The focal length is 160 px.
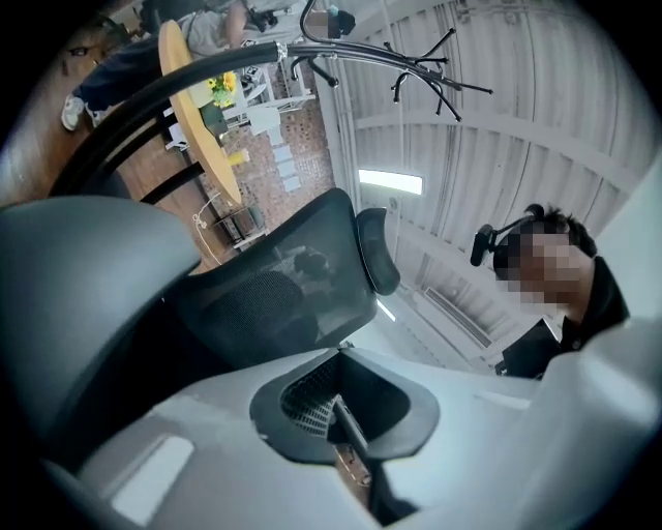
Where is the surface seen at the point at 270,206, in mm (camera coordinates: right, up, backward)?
(-1123, 1065, -2492)

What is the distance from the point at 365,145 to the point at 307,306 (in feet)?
9.740

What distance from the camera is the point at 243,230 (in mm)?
2334

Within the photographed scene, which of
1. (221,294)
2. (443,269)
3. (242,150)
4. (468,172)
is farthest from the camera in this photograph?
(443,269)

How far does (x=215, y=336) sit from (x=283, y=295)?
201 mm

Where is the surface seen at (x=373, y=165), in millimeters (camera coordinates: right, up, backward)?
(669, 1792, -2396)

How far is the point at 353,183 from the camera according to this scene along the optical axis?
271.8cm

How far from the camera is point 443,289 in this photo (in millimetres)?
2436

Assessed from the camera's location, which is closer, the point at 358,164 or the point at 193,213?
the point at 193,213

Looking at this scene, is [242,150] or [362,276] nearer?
[362,276]

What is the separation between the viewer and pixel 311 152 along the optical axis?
2.353 meters

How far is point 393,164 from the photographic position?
2.061 m

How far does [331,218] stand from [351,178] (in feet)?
8.966

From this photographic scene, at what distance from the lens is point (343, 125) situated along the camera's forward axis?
2.079 meters

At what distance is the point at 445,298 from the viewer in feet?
7.993

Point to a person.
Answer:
(564, 310)

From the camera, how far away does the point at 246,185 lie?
2.118m

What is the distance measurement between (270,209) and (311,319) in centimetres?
259.7
